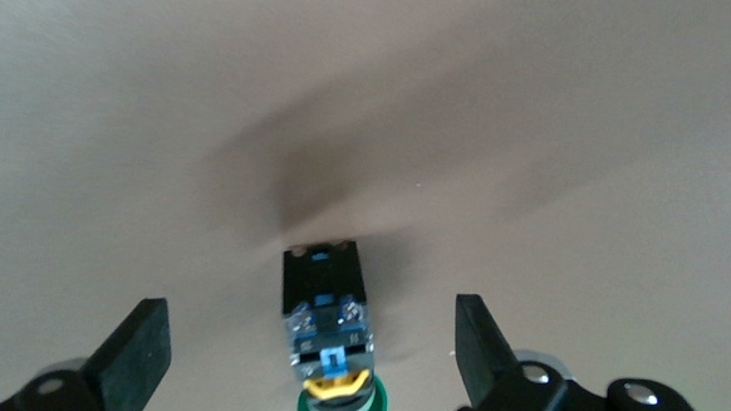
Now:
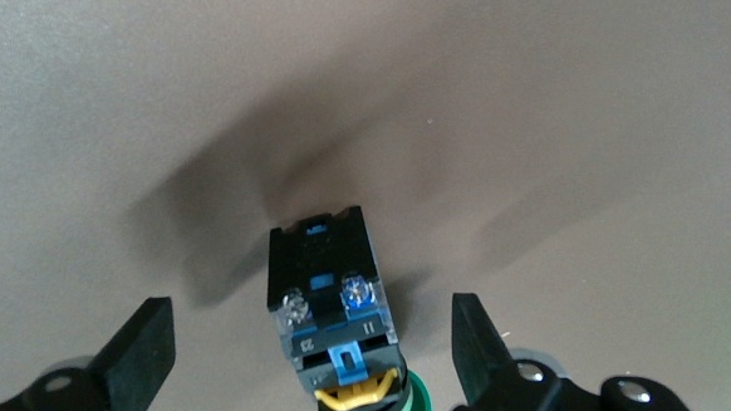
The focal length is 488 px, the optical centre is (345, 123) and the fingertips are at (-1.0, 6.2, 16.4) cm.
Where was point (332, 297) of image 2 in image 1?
[330, 313]
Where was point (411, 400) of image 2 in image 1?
[373, 396]
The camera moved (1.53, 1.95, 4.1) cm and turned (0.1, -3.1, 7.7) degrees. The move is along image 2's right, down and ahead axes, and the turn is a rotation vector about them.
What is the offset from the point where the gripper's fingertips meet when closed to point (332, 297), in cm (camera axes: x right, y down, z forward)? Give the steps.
Match in image 1: (330, 313)
Lens distortion: small
Without the rotation = (330, 313) rotated by (-0.1, 3.1, -7.7) degrees = (382, 313)
Shift in x = 382 − 332 = 50 px
Pixels from centre = 382 − 345 = 37 px
Depth = (focal length × move right − pixels from centre × move ahead) ÷ shift = (488 × 1.53 − 37 × 4.1) ÷ 50 = (746.64 − 151.7) ÷ 50 = 594.94 ÷ 50 = 11.9 cm
Right of the camera = (x − centre x) × depth ÷ focal length = (332 − 345) × 11.9 ÷ 488 = -0.3 cm
Down from the camera = (y − centre y) × depth ÷ focal length = (297 − 123) × 11.9 ÷ 488 = 4.2 cm
Offset = (right, down, depth) − fingertips = (-0.3, 4.2, 11.9) − (-1.0, 6.2, 16.4) = (0.7, -2.0, -4.5) cm
Would the fingertips close on that exact spot? no
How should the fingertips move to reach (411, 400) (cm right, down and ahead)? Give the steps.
Match in image 1: (373, 396)
Lens distortion: small
Without the rotation = (373, 396) rotated by (-0.1, 3.1, -7.7) degrees = (436, 391)
Shift in x = 436 − 411 = 25 px
Pixels from centre = 436 − 345 = 91 px
Depth = (focal length × move right − pixels from centre × move ahead) ÷ shift = (488 × 1.53 − 91 × 4.1) ÷ 25 = (746.64 − 373.1) ÷ 25 = 373.54 ÷ 25 = 14.9 cm
Right of the camera = (x − centre x) × depth ÷ focal length = (411 − 345) × 14.9 ÷ 488 = 2.0 cm
Down from the camera = (y − centre y) × depth ÷ focal length = (400 − 123) × 14.9 ÷ 488 = 8.5 cm
Offset = (right, down, depth) − fingertips = (2.0, 8.5, 14.9) − (-1.0, 6.2, 16.4) = (3.0, 2.3, -1.5) cm
Would the fingertips close on that exact spot? no
